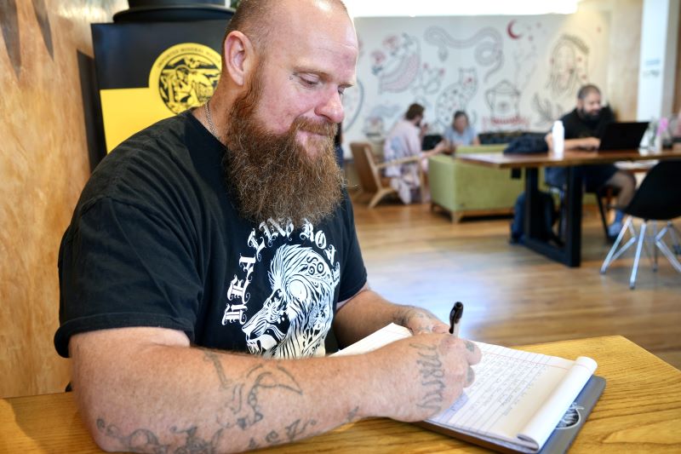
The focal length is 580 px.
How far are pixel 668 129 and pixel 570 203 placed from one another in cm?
117

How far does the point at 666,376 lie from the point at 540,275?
11.3 ft

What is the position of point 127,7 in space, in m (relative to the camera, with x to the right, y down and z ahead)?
(-0.98, -1.01, 2.65)

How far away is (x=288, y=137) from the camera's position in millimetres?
1111

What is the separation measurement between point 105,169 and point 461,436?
0.67 meters

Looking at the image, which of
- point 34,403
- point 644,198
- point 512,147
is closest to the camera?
point 34,403

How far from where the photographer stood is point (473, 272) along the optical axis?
431cm

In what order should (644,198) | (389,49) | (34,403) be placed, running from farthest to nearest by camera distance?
(389,49)
(644,198)
(34,403)

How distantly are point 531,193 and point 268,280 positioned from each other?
4520mm

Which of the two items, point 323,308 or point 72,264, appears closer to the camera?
point 72,264

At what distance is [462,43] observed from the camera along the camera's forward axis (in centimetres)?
906

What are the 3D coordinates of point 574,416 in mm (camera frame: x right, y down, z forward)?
(317, 258, 785)

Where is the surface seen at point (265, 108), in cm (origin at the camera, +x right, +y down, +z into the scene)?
(-14, -22, 109)

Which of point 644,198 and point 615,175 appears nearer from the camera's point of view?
point 644,198

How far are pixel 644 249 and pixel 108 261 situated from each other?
4839 mm

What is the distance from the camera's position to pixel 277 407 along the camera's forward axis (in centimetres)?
73

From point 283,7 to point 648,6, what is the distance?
859cm

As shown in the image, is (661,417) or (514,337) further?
(514,337)

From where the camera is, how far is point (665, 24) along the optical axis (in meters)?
7.56

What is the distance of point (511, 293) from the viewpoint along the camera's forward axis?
12.5 ft

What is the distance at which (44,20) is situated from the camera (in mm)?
1533

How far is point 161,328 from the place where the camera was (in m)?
0.79

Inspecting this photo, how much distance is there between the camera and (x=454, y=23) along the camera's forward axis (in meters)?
8.98
